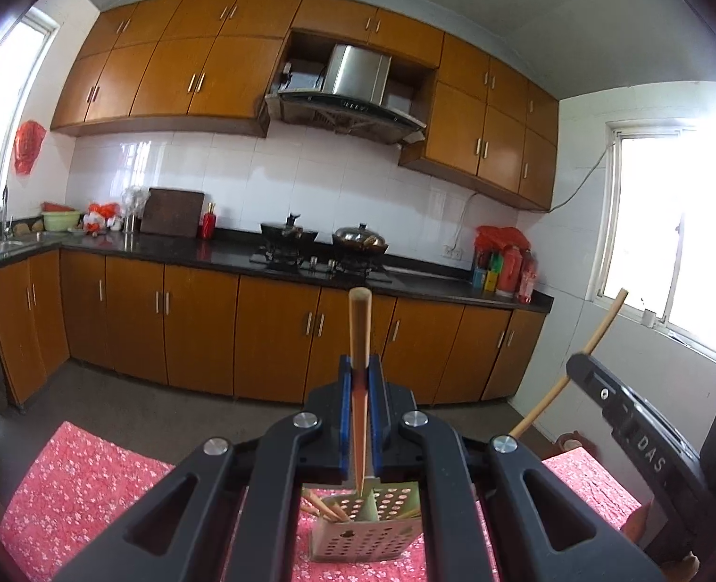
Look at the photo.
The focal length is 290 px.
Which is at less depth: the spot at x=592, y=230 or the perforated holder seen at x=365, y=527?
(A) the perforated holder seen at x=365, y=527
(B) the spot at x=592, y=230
(A) the perforated holder seen at x=365, y=527
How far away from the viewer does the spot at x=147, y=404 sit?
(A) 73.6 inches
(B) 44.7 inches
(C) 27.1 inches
(B) 44.7 inches
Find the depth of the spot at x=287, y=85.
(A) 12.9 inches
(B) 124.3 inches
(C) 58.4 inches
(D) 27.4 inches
(C) 58.4 inches
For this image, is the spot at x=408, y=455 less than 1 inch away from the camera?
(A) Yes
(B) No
(B) No
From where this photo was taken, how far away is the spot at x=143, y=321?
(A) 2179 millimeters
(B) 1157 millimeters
(B) 1157 millimeters
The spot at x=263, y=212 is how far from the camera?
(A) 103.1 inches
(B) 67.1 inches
(B) 67.1 inches
